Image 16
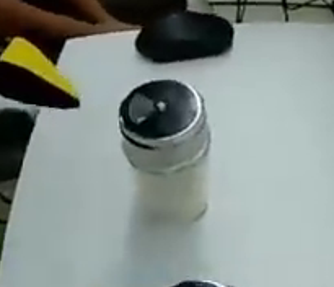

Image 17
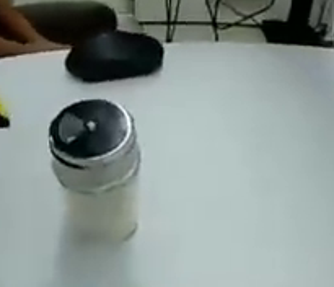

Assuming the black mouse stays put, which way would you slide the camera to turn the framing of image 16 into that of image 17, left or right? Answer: right
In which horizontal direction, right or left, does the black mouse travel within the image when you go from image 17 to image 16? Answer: right
